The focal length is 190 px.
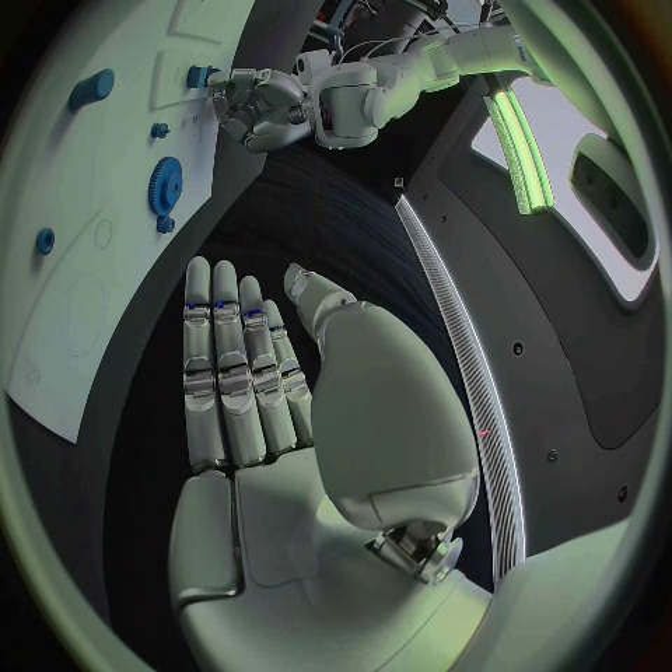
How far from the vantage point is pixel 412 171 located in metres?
2.34

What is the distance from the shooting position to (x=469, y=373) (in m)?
1.14

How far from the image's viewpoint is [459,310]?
1349 millimetres

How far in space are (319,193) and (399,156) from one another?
185.4cm

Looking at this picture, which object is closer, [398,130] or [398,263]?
[398,263]

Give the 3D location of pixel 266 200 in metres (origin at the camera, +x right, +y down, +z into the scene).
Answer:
(-0.361, -0.611, 0.929)

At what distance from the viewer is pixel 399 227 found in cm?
212.5

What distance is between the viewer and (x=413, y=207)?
223.3cm

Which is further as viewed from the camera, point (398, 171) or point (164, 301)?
point (398, 171)

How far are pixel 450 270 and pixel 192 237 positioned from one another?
1909 mm

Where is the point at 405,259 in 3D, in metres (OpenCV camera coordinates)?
(0.689, -0.561, 1.606)

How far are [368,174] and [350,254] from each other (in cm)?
208.5

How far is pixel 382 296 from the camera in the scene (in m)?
1.06

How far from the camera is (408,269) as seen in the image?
152.4 centimetres

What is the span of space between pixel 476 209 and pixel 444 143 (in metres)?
1.24

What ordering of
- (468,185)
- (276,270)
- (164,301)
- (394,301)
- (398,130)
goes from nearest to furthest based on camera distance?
(164,301)
(276,270)
(394,301)
(468,185)
(398,130)

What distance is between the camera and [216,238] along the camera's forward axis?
0.63 metres

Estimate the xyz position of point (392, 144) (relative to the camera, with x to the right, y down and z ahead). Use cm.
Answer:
(89.1, -219.3, 208.8)

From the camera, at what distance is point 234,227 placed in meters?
0.71

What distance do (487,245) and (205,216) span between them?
6.142 feet

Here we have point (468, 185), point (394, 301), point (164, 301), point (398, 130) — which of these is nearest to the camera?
point (164, 301)

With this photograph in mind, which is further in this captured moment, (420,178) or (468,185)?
(420,178)

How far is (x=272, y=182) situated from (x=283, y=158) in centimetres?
58.1
